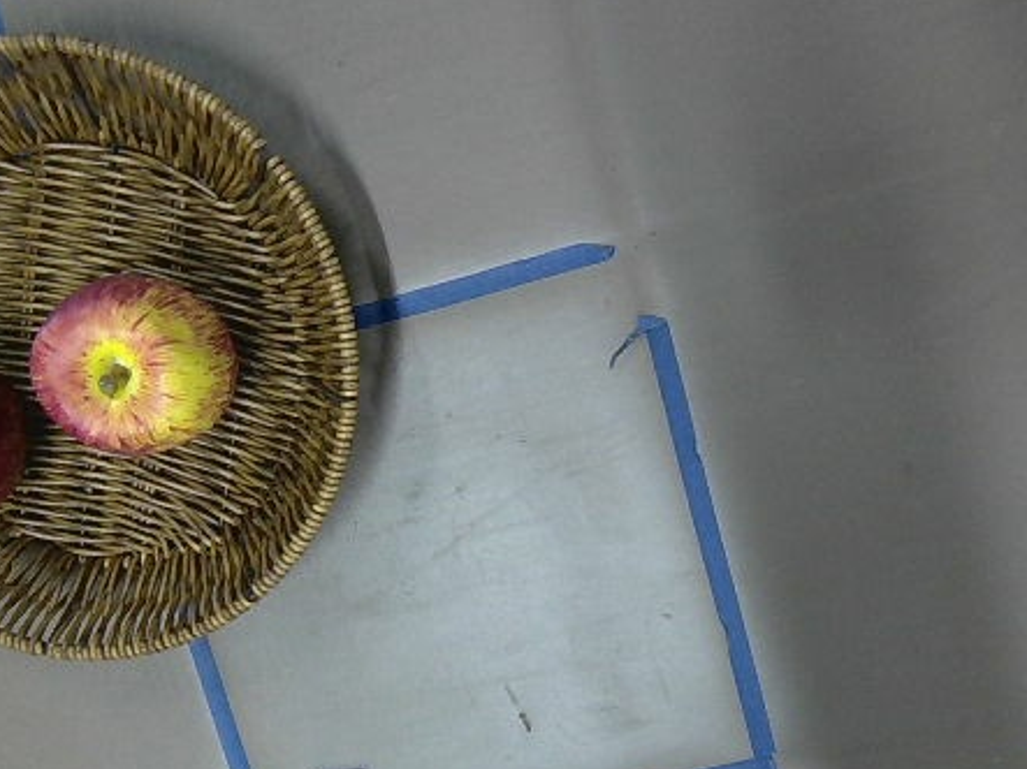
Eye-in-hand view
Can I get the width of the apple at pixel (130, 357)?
6.6 centimeters.
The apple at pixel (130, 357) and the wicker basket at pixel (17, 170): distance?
10.4 centimeters.
